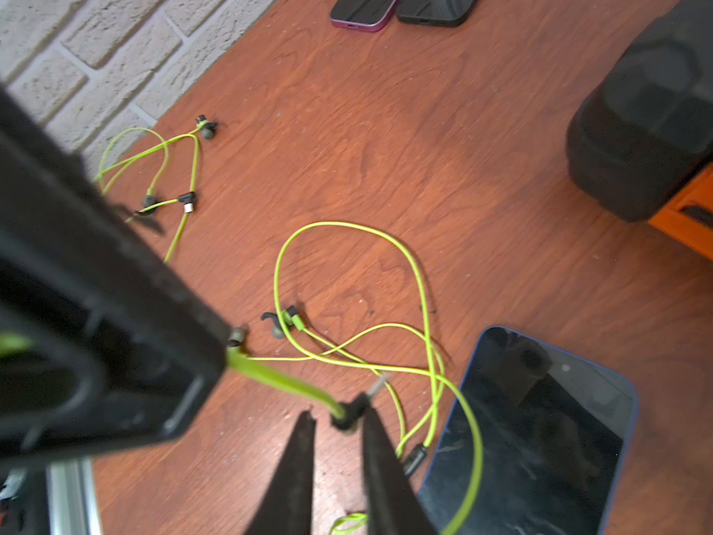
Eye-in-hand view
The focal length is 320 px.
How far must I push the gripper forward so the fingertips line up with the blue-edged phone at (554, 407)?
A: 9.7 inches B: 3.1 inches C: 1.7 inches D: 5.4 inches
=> C
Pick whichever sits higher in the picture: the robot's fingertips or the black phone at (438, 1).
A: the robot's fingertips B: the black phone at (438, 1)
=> B
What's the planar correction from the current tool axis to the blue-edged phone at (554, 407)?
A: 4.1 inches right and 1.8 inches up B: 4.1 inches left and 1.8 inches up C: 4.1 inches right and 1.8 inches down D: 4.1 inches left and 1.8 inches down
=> C
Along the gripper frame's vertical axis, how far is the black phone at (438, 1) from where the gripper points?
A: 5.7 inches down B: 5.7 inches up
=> B
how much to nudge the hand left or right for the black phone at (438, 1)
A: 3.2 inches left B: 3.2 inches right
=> B
